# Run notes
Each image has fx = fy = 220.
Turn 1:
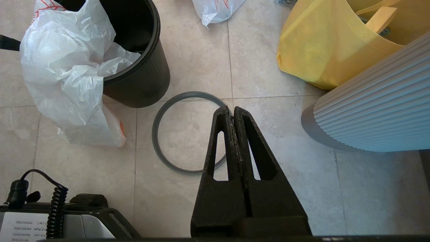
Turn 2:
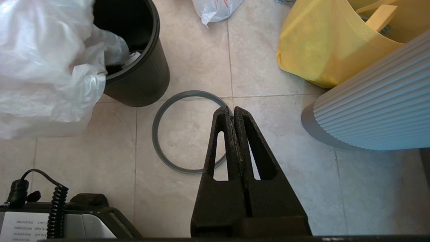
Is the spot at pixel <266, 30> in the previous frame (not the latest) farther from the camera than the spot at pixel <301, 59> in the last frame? yes
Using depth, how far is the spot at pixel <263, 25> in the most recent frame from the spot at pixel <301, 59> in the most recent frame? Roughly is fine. 20 cm
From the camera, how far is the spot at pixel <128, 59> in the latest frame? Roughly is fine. 52 cm
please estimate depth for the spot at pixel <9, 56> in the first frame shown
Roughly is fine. 69 cm
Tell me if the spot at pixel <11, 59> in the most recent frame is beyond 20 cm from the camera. yes
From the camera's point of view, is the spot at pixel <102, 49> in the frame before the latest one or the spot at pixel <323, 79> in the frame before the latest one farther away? the spot at pixel <323, 79> in the frame before the latest one
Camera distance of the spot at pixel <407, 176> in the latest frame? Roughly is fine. 64 cm
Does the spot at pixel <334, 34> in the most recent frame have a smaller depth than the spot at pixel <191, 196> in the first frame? yes
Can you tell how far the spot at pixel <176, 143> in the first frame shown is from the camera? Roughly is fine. 64 cm
